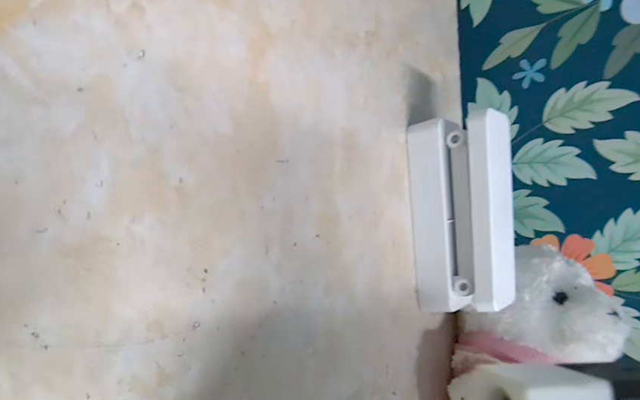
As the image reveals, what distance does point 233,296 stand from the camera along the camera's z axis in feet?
0.74

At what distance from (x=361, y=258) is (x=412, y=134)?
139 millimetres

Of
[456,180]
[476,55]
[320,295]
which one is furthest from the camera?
[476,55]

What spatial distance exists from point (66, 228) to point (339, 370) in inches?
8.26

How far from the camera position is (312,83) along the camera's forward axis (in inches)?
12.74

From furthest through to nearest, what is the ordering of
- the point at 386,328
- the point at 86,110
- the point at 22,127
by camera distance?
the point at 386,328, the point at 86,110, the point at 22,127

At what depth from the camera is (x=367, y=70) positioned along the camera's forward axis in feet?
1.33

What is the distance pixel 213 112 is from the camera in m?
0.23

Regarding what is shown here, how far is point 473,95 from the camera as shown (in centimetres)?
71.4

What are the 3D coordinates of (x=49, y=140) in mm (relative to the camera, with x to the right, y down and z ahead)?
(-84, -19, 149)

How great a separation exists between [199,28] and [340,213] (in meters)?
0.15

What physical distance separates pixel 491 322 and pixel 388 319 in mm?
141

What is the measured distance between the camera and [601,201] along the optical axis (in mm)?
656

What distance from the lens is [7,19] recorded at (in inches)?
5.60

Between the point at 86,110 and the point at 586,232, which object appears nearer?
the point at 86,110

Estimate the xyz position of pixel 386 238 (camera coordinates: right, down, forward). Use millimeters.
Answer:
(44, 29, 408)

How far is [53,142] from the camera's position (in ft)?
0.49

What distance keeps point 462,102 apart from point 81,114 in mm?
611

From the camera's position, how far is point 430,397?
46.0 cm

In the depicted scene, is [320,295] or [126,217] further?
[320,295]

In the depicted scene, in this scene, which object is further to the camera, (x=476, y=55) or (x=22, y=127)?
(x=476, y=55)

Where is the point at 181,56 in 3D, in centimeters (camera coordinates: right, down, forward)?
(-5.8, -5.6, 21.6)

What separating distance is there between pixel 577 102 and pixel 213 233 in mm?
548
